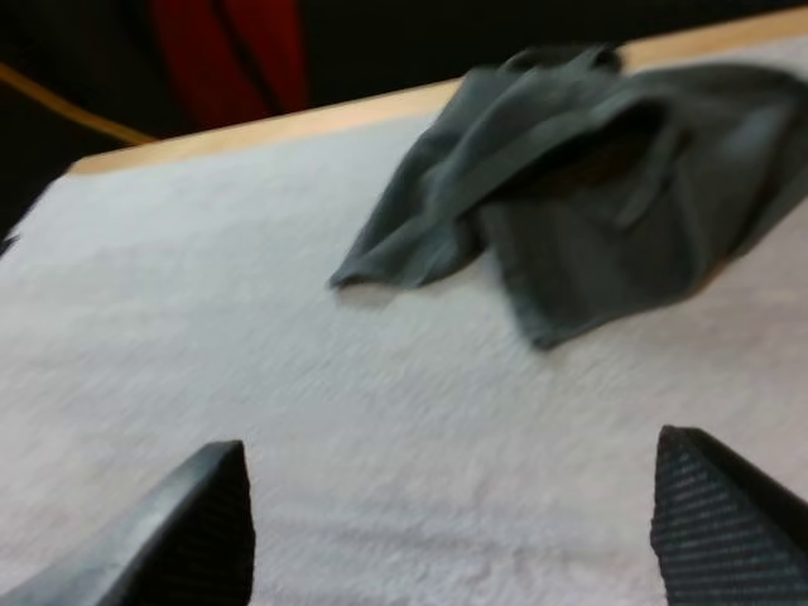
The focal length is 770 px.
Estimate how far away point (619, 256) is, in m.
0.501
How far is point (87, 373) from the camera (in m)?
0.649
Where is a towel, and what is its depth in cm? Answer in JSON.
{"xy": [581, 171], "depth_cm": 51.0}
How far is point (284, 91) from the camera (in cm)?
152.3
